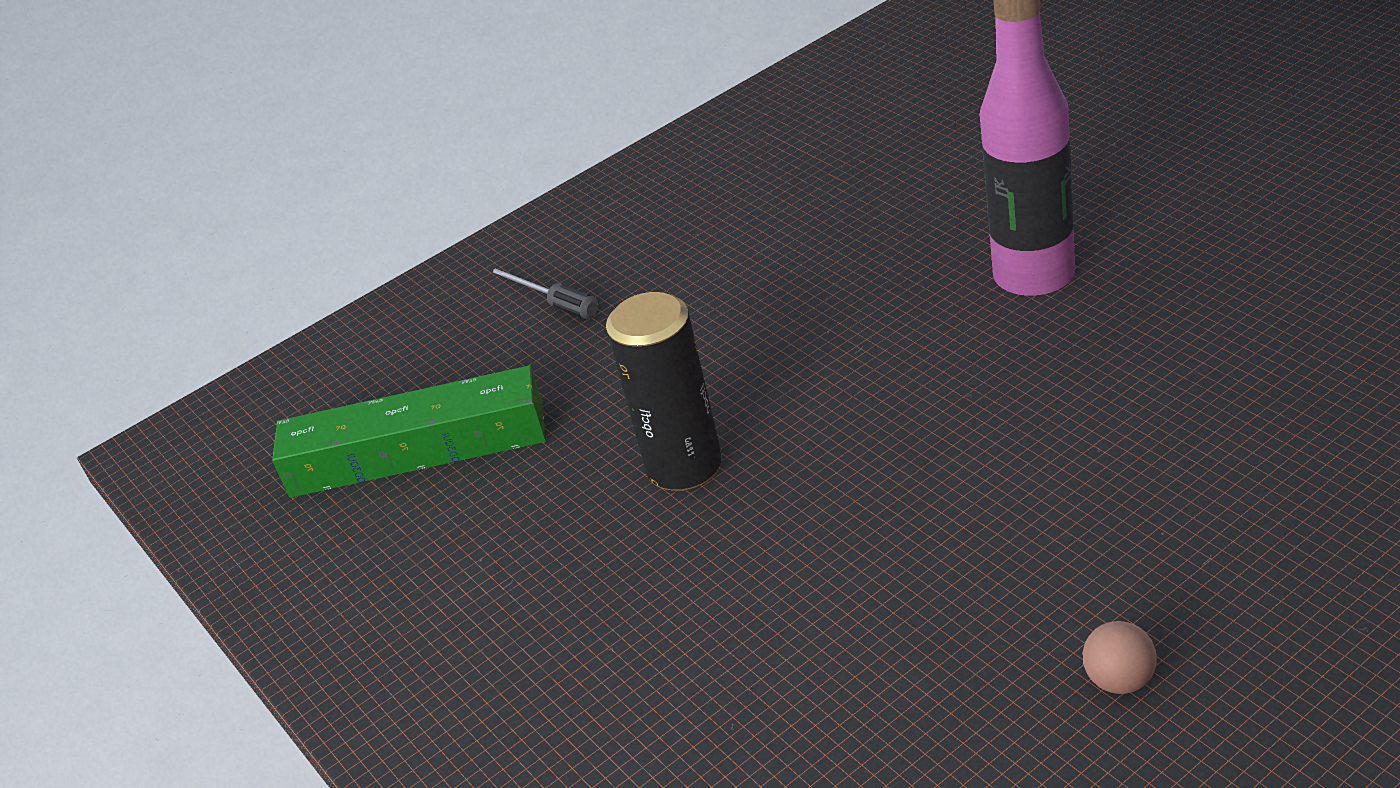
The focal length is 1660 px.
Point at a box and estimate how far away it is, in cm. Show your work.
Location: (409, 431)
Endpoints: (273, 461), (542, 402)
Apparent span = sqrt((542 - 273)^2 + (461 - 402)^2) = 275 px
Actual span ≈ 19.3 cm
Depth = focal length * actual span / apparent span = 1660 * 19.3 / 275 = 116.5 cm
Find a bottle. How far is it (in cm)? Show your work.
Location: (1027, 159)
Endpoints: (982, 149), (1069, 145)
Apparent span = sqrt((1069 - 982)^2 + (149 - 145)^2) = 87 px
Actual span ≈ 5.9 cm
Depth = focal length * actual span / apparent span = 1660 * 5.9 / 87 = 112.6 cm
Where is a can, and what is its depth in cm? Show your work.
Location: (665, 390)
Endpoints: (627, 401), (704, 380)
Apparent span = sqrt((704 - 627)^2 + (401 - 380)^2) = 80 px
Actual span ≈ 5.1 cm
Depth = focal length * actual span / apparent span = 1660 * 5.1 / 80 = 105.8 cm
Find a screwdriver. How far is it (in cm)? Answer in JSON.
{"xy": [562, 297], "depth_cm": 127.9}
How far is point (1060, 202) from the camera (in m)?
1.160
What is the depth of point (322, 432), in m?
1.171
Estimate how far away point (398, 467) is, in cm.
117.5
